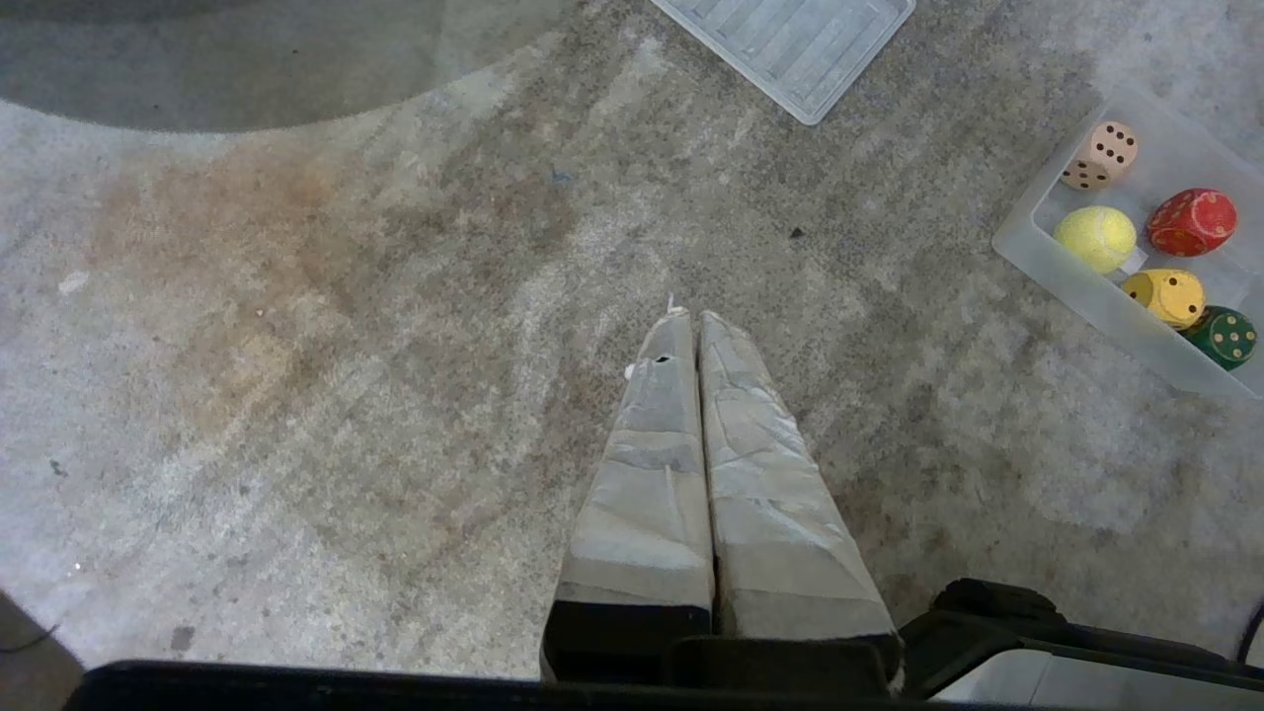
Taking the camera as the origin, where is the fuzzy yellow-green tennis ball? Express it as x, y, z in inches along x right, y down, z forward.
(16.8, -4.9, 22.9)
